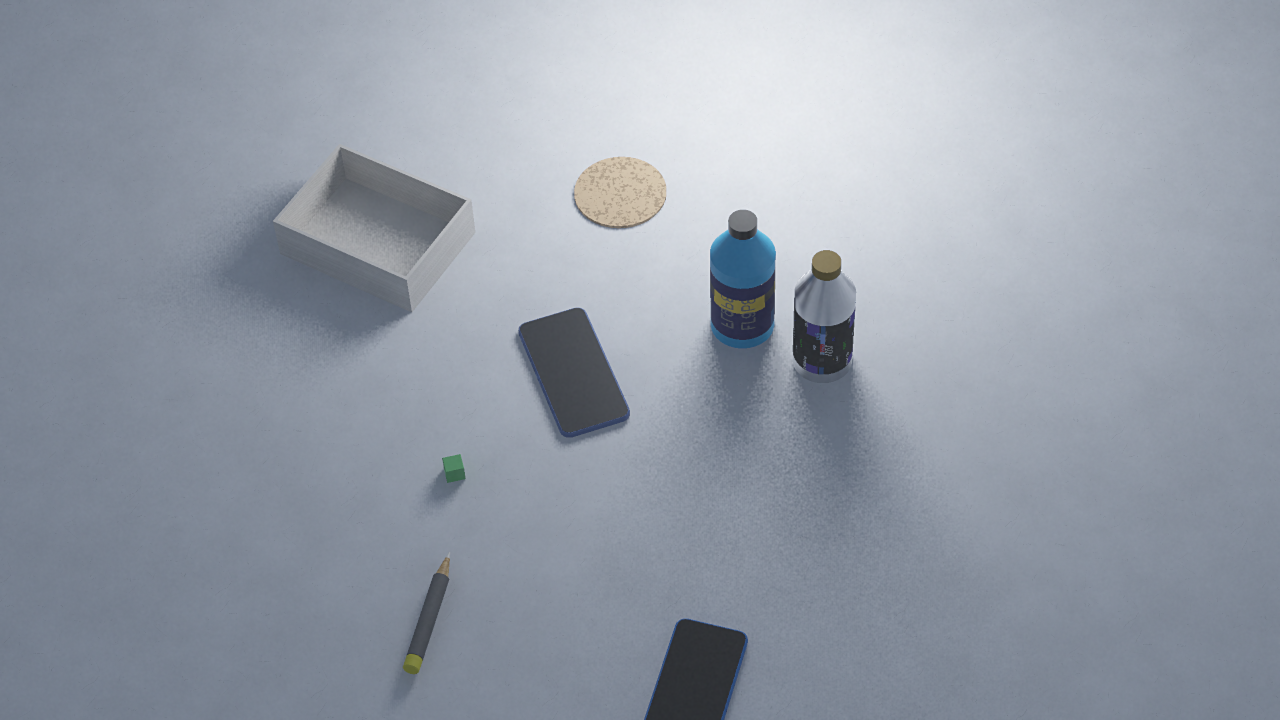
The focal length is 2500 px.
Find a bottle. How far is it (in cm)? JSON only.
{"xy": [824, 320], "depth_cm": 254.1}
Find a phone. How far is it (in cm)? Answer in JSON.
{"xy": [573, 372], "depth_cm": 263.2}
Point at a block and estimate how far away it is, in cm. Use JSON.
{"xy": [453, 468], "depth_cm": 254.7}
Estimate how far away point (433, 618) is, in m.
2.446
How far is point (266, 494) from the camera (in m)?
2.558
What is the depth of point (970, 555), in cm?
248.8
